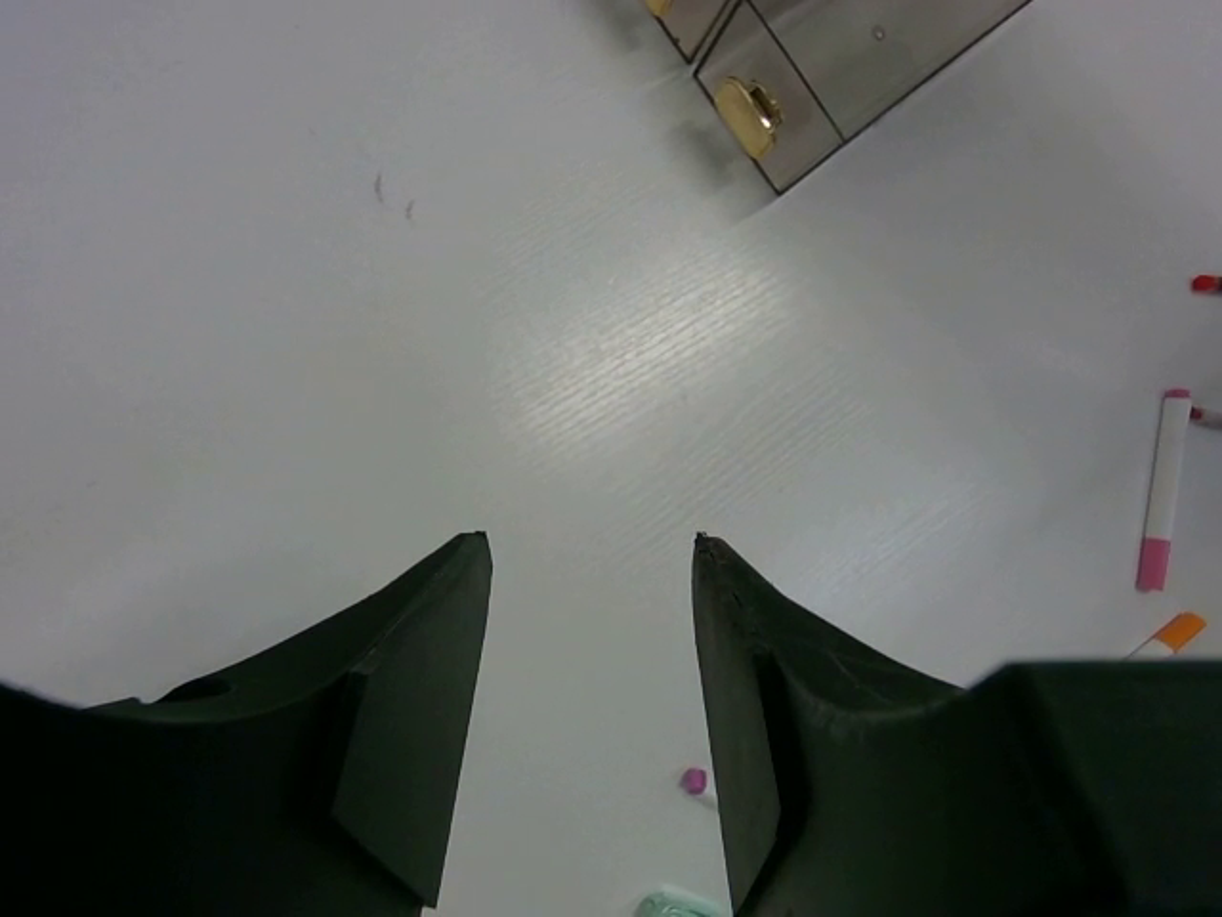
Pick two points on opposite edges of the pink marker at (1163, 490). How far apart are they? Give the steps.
Actual size ≈ 12.3 cm
Endpoints: (1150, 588), (1178, 389)
Size in the image = √((1178 - 1150)² + (588 - 389)²) = 201 px
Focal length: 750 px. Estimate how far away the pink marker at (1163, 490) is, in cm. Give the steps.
Distance = focal length × actual size / size in the image = 750 × 12.3 / 201 = 45.9 cm
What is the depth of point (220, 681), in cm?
7.7
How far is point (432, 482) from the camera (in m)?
0.349
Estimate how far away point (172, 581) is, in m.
0.322
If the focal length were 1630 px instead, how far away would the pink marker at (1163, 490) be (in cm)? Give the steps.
Distance = focal length × actual size / size in the image = 1630 × 12.3 / 201 = 99.7 cm
